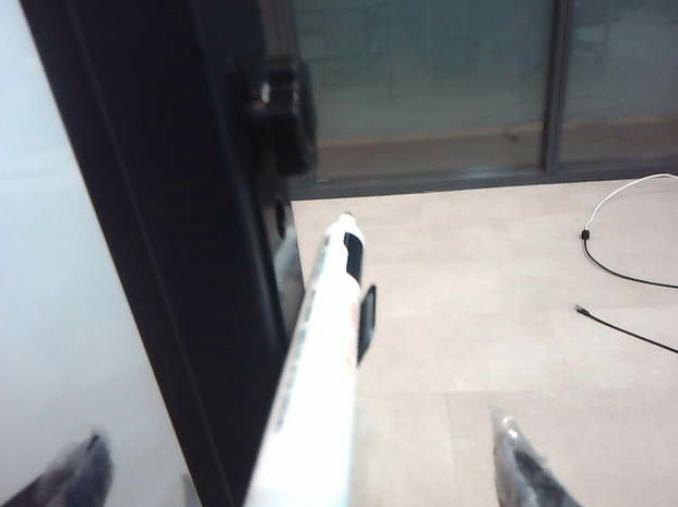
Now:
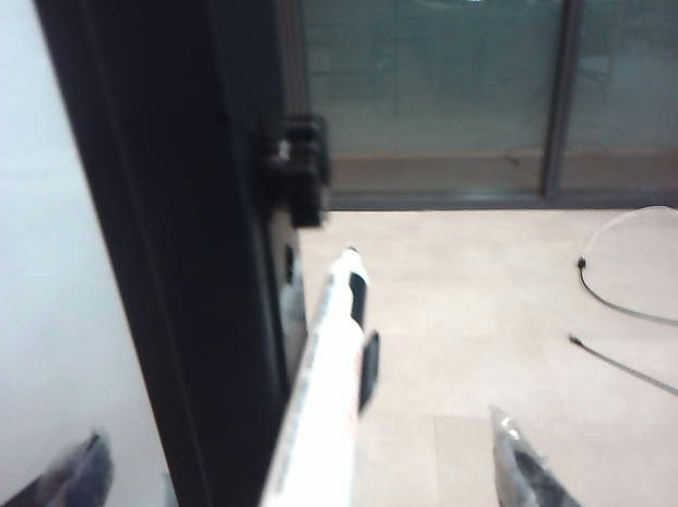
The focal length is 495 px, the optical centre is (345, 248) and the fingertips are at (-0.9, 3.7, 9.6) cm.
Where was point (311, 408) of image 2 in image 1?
[309, 352]
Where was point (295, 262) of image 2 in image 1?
[286, 217]
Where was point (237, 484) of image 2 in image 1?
[244, 438]
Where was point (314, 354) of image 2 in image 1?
[312, 308]
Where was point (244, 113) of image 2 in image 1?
[220, 54]
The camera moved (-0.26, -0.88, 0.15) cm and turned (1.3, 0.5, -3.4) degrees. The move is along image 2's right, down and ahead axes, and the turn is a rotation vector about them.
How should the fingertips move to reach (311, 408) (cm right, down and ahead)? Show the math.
In image 1: (309, 352)
Lens distortion: small
Without the rotation = (309, 352) rotated by (-1.3, -0.5, 3.4) degrees = (298, 361)
Parallax in y = 361 - 408 = -47 px
Pixels from centre = 361 - 248 = 113 px
Depth = (focal length · move down - pixels from centre · move ahead) / parallax = (495 · (-0.88) - 113 · 0.15) / (-47) = (-435.6 - 16.95) / (-47) = -452.55 / (-47) = 9.6 cm
Right of the camera = (x - centre x) · depth / focal length = (311 - 345) · 9.6 / 495 = -0.7 cm
Down from the camera = (y - centre y) · depth / focal length = (408 - 248) · 9.6 / 495 = 3.1 cm
Offset = (right, down, depth) - fingertips = (-0.7, 3.1, 9.6) - (-0.9, 3.7, 9.6) = (0.2, -0.6, 0.0) cm
Between the fingers? yes
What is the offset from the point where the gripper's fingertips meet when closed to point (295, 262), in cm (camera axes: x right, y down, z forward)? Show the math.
In image 1: (286, 217)
Lens distortion: small
Without the rotation = (286, 217) rotated by (-1.3, -0.5, 3.4) degrees = (283, 225)
Parallax in y = 225 - 262 = -37 px
Pixels from centre = 225 - 248 = -23 px
Depth = (focal length · move down - pixels from centre · move ahead) / parallax = (495 · (-0.88) - (-23) · 0.15) / (-37) = (-435.6 - (-3.45)) / (-37) = -432.15 / (-37) = 11.7 cm
Right of the camera = (x - centre x) · depth / focal length = (295 - 345) · 11.7 / 495 = -1.2 cm
Down from the camera = (y - centre y) · depth / focal length = (262 - 248) · 11.7 / 495 = 0.3 cm
Offset = (right, down, depth) - fingertips = (-1.2, 0.3, 11.7) - (-0.9, 3.7, 9.6) = (-0.3, -3.4, 2.1) cm
Between the fingers? no
